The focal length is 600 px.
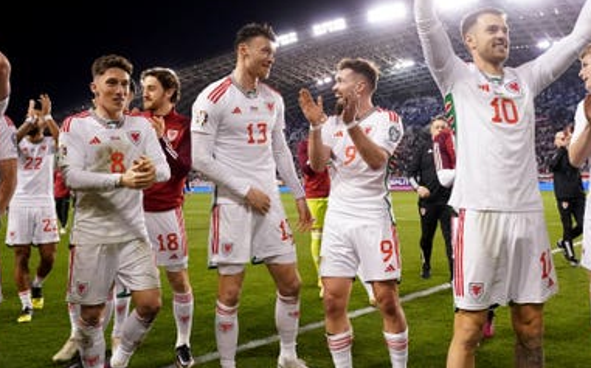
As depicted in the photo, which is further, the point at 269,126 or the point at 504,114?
the point at 269,126

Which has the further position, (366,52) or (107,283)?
(366,52)

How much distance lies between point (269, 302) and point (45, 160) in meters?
3.36

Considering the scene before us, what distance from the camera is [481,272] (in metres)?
3.20

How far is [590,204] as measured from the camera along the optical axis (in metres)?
4.10

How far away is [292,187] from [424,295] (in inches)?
148

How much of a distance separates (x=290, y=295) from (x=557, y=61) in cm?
251

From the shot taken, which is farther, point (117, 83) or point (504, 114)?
point (117, 83)

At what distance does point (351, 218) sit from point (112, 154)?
1742mm

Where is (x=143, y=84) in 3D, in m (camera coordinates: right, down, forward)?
(-1.31, -0.86, 5.21)

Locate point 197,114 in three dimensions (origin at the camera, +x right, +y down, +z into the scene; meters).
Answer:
(-0.69, -0.50, 4.28)

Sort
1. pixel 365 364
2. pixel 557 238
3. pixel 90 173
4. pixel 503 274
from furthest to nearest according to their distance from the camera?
pixel 557 238 → pixel 365 364 → pixel 90 173 → pixel 503 274

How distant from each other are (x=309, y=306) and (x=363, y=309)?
72cm

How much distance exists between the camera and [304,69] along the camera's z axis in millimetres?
46797

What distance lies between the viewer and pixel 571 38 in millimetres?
3500

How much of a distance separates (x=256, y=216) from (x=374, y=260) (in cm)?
91

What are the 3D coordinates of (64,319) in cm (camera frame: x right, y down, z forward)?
(-270, 158, 715)

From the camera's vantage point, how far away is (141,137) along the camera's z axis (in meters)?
4.30

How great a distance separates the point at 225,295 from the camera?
172 inches

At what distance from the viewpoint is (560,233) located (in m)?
14.2

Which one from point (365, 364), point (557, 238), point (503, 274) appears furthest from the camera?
point (557, 238)

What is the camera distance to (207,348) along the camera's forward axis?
18.9 feet

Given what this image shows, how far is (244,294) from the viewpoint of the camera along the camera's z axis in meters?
8.44
